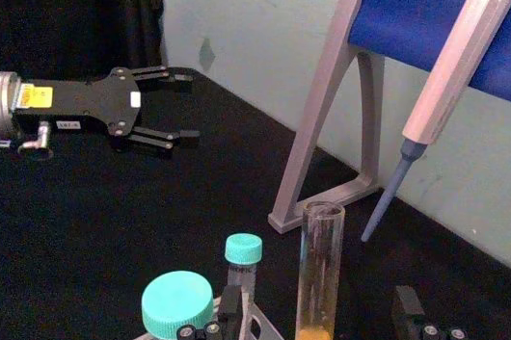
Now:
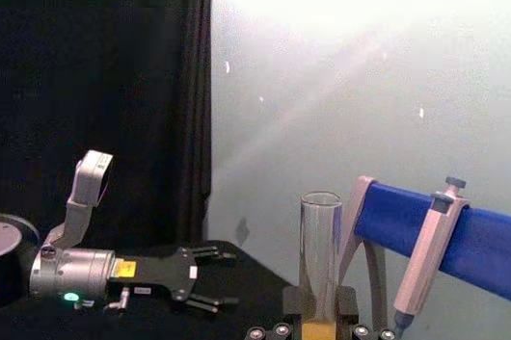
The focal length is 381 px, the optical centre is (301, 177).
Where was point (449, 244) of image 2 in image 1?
[489, 47]
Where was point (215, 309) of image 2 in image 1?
[169, 145]
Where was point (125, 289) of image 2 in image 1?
[43, 123]
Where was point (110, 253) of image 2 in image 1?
[8, 76]
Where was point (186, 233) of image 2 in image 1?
[141, 61]
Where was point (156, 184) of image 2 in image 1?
out of view
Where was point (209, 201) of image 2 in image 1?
[164, 19]
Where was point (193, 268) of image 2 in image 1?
[135, 94]
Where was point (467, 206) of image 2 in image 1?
out of view
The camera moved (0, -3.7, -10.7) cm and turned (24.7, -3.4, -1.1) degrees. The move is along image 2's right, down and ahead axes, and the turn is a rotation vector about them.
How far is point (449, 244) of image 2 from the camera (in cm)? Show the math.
Match in image 1: (489, 47)
Lens distortion: small
With the camera's turn undone = (489, 47) rotated by (-24.7, 3.4, 1.1) degrees = (509, 219)
Disparity in x = 509 - 449 = 60 px
Pixels from centre = 509 - 301 = 208 px
Depth = (focal length * move right - pixels from centre * move ahead) / disparity = (381 * 0 - 208 * (-10.7)) / 60 = (0 - (-2225.6)) / 60 = 2225.6 / 60 = 37.1 cm
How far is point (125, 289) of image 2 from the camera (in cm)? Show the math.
Match in image 1: (43, 123)
Lens distortion: small
With the camera's turn undone = (43, 123) rotated by (-24.7, 3.4, 1.1) degrees = (67, 285)
Disparity in x = 67 - 125 = -58 px
Pixels from centre = 67 - 301 = -234 px
Depth = (focal length * move right - pixels from centre * move ahead) / disparity = (381 * 0 - (-234) * (-10.7)) / (-58) = (0 - 2503.8) / (-58) = -2503.8 / (-58) = 43.2 cm
